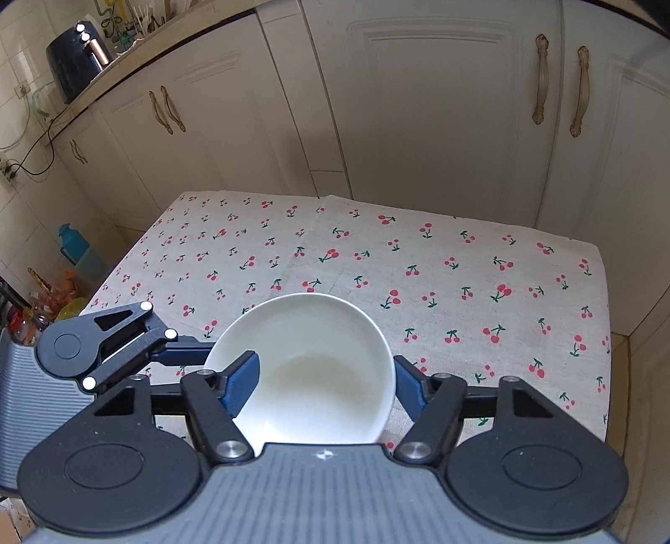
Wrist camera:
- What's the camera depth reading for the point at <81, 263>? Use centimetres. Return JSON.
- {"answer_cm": 125.5}
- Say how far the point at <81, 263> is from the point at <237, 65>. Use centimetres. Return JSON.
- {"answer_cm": 138.3}
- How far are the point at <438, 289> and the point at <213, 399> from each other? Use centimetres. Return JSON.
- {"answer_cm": 19.5}
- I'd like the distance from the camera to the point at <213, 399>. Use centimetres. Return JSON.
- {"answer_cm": 7.6}
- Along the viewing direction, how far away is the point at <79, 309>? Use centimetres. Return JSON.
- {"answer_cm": 98.3}
